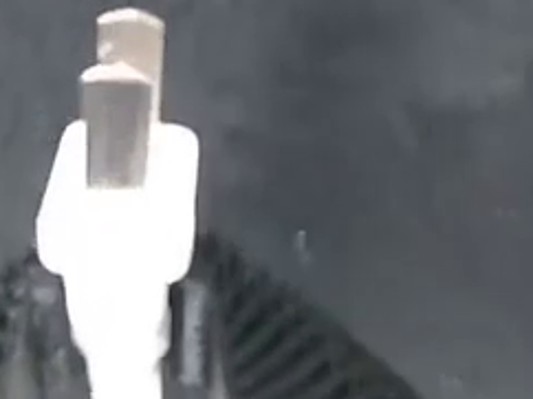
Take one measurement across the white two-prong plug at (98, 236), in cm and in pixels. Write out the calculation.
Actual size ≈ 1.8 cm
Opposite edges: (38, 227), (191, 250)
Size in pixels = √((191 - 38)² + (250 - 227)²) = 155 px
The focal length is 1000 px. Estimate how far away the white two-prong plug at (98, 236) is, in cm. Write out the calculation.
Depth = focal length × actual size / size in pixels = 1000 × 1.8 / 155 = 11.6 cm
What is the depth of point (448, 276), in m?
0.161
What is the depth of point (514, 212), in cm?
15.6
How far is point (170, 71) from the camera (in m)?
0.146
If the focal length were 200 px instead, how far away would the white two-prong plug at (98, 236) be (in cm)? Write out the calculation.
Depth = focal length × actual size / size in pixels = 200 × 1.8 / 155 = 2.3 cm
